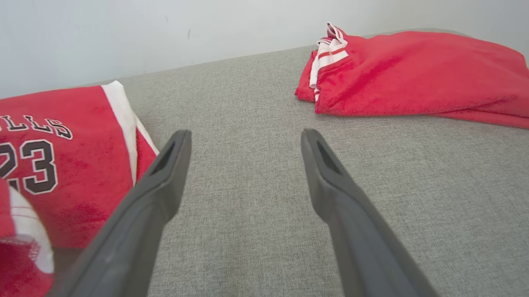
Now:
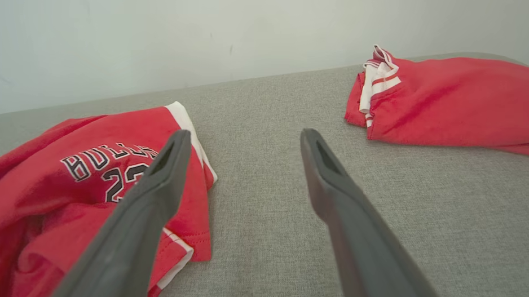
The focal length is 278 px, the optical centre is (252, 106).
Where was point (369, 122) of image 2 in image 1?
[317, 96]
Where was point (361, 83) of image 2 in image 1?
[313, 59]
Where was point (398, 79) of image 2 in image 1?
[345, 53]
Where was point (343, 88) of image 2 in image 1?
[298, 66]
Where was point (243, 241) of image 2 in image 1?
[188, 221]
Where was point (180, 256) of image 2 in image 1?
hidden
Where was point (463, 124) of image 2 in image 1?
[406, 94]
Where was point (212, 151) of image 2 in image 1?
[162, 135]
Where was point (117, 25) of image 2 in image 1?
[65, 12]
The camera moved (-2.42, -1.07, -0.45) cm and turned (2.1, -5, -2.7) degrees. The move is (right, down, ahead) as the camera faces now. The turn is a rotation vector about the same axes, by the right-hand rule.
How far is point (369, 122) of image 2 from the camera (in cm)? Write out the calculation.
In image 1: (317, 96)
Lens distortion: small
Corrected for the turn = (317, 96) rotated by (-2.1, 5, 2.7) degrees = (343, 110)
Parallax in x = 343 - 369 = -26 px
Pixels from centre = 343 - 252 = 91 px
Depth = (focal length * move right - pixels from centre * move ahead) / parallax = (278 * (-2.42) - 91 * (-0.45)) / (-26) = (-672.76 - (-40.95)) / (-26) = -631.81 / (-26) = 24.3 cm
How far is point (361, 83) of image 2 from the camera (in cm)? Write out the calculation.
In image 1: (313, 59)
Lens distortion: small
Corrected for the turn = (313, 59) rotated by (-2.1, 5, 2.7) degrees = (341, 72)
Parallax in x = 341 - 361 = -20 px
Pixels from centre = 341 - 252 = 89 px
Depth = (focal length * move right - pixels from centre * move ahead) / parallax = (278 * (-2.42) - 89 * (-0.45)) / (-20) = (-672.76 - (-40.05)) / (-20) = -632.71 / (-20) = 31.6 cm
